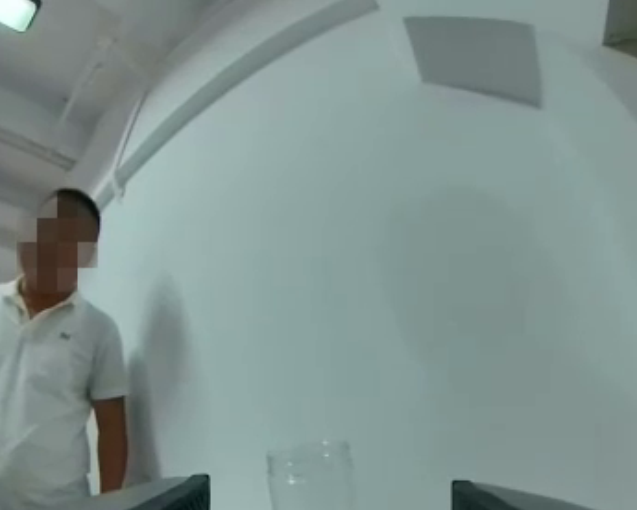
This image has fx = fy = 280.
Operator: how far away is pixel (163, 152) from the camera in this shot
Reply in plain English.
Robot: 110.8 cm from the camera.
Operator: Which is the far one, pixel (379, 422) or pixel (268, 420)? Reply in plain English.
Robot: It's pixel (268, 420).
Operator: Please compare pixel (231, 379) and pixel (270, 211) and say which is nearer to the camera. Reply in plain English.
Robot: Pixel (231, 379) is closer to the camera.
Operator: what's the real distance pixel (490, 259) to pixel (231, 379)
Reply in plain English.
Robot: That's roughly 49.6 cm.
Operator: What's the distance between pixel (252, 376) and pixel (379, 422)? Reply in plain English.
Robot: Around 25.4 cm.
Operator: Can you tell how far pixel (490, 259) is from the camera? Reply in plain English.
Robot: I'd say 35.5 cm.
